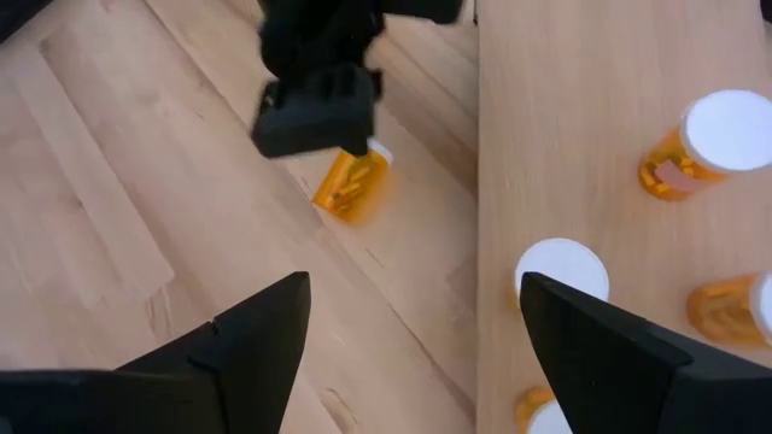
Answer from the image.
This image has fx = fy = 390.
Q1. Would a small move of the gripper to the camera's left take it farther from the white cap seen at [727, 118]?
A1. yes

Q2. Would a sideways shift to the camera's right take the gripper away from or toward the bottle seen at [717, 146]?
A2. toward

